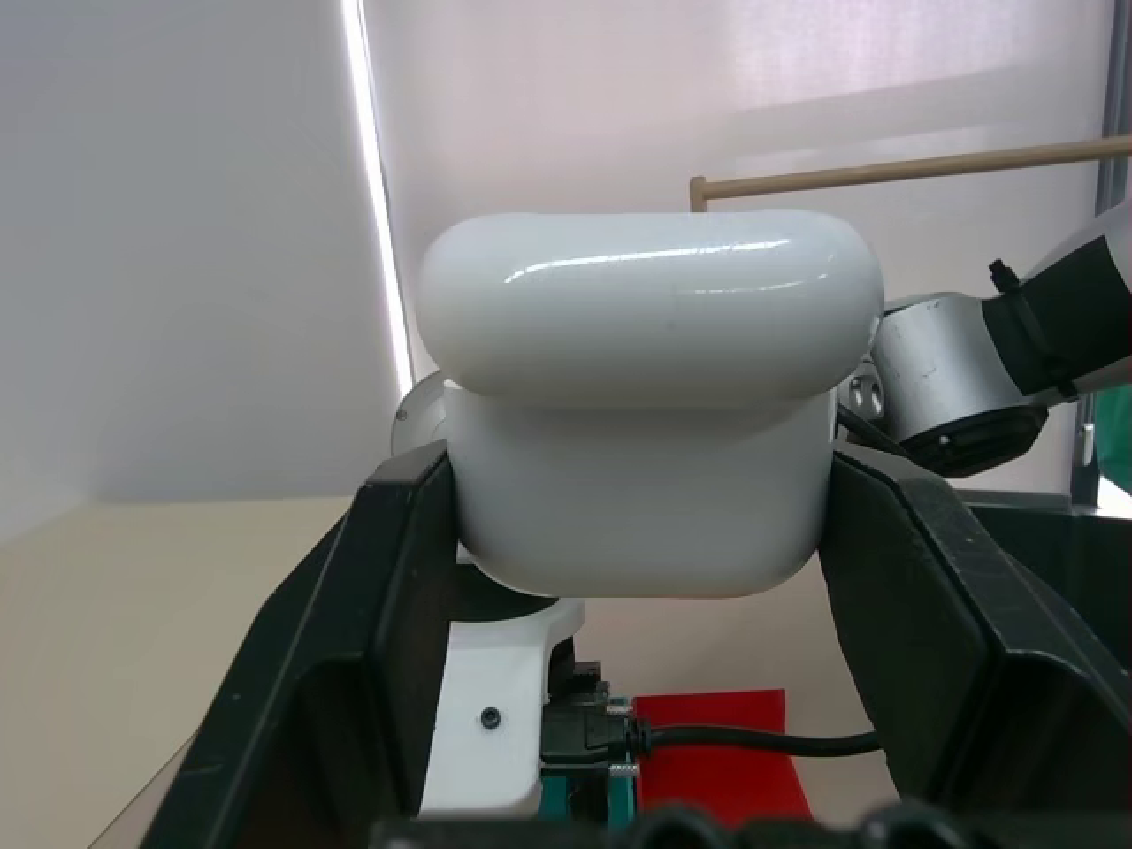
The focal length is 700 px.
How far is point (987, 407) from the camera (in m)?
0.263
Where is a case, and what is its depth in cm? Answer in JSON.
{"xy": [639, 458], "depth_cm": 8.8}
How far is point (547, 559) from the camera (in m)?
0.094
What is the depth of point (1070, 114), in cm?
85.2
